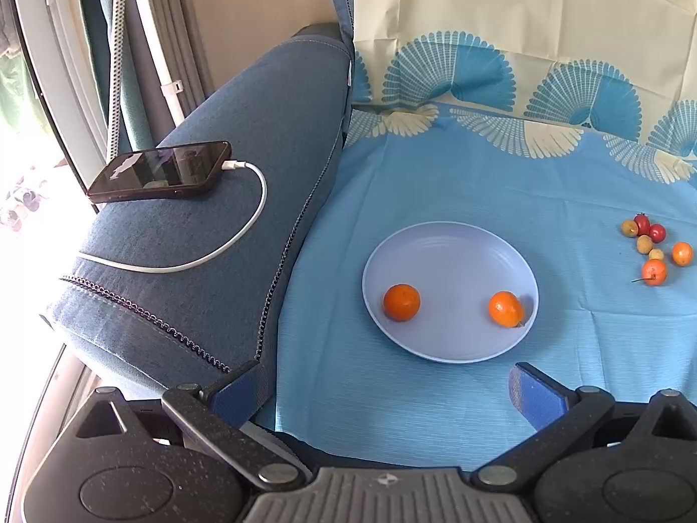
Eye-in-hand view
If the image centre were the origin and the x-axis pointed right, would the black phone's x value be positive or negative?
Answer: negative
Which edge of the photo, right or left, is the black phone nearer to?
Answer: left
